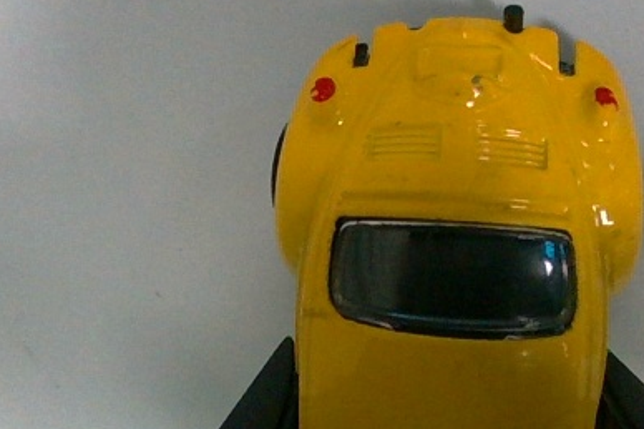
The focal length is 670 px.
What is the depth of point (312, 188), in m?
0.077
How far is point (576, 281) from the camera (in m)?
0.071
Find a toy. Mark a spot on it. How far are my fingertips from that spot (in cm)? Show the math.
Where the fingertips would meet: pixel (425, 344), depth ≈ 10.2 cm
Toy: pixel (458, 170), depth ≈ 7.1 cm
Forward = object depth − fingertip depth = 7.1 − 10.2 = -3.1 cm
Right of the fingertips ≈ 0.1 cm
Down from the fingertips ≈ -2.5 cm
Distance = √(forward² + right² + down²) = √((-3.1)² + 0.1² + (-2.5)²) = 4.0 cm
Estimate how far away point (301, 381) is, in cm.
7.6
